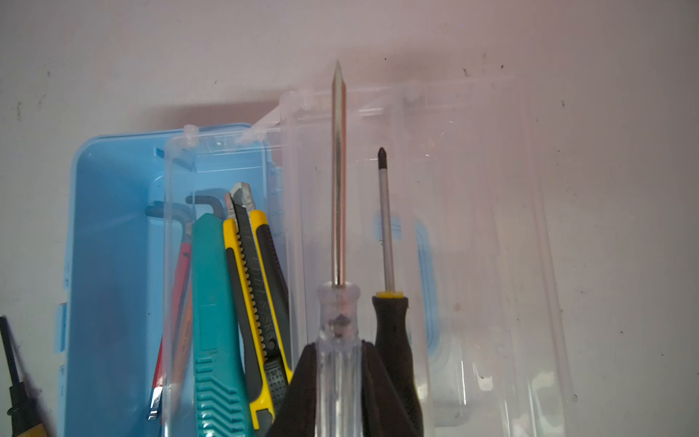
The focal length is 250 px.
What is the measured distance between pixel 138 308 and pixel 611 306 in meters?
0.45

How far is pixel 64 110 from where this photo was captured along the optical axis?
10.87 inches

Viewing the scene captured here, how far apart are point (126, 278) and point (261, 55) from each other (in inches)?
9.93

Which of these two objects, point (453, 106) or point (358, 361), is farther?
point (453, 106)

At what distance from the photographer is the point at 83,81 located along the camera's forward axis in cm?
27.9

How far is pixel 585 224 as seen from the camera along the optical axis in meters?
0.24

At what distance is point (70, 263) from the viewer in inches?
7.09

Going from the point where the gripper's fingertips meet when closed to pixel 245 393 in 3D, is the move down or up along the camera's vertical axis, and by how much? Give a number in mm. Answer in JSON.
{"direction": "down", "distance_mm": 53}

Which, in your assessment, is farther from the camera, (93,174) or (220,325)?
(93,174)

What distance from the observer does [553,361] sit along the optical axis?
23.0 cm

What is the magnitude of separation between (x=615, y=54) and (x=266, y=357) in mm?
435

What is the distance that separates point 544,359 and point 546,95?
0.821 ft

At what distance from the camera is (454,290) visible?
240 mm

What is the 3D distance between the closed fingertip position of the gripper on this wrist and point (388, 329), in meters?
0.04

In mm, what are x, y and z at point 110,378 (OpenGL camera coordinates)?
(-185, -124, -201)

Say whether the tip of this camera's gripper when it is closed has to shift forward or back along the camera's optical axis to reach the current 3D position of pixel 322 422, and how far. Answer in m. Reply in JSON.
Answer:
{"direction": "back", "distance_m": 0.034}

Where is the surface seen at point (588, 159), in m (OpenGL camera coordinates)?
(0.259, 0.056, -0.250)

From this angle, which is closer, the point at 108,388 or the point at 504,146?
the point at 108,388

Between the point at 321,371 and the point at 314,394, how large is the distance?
1.0 centimetres

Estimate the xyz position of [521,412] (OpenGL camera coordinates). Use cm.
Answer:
(17.3, -16.8, -22.6)

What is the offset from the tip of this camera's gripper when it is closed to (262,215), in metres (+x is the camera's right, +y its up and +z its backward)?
(-0.049, 0.052, -0.073)

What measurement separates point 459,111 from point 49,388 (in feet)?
1.62

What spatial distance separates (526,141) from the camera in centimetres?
25.5

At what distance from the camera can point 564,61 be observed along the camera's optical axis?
0.26 meters

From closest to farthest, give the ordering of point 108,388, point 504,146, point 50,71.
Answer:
point 108,388 < point 504,146 < point 50,71

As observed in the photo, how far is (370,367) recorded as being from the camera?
75 mm

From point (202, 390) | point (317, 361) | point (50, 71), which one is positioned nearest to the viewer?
point (317, 361)
